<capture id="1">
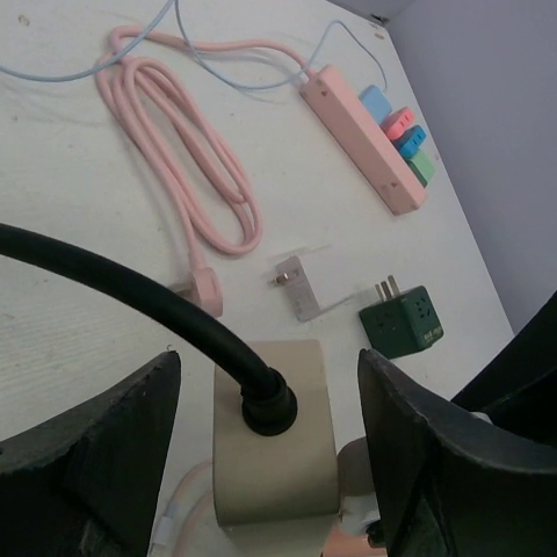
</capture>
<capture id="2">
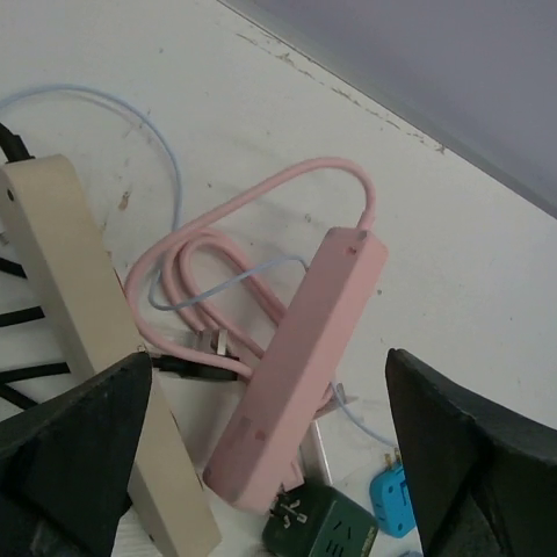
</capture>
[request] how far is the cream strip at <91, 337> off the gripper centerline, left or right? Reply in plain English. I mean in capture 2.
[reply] 9.0 cm to the left to line up with the cream strip at <91, 337>.
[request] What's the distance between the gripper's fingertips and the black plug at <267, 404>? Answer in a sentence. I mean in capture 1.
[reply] It's 4.8 cm.
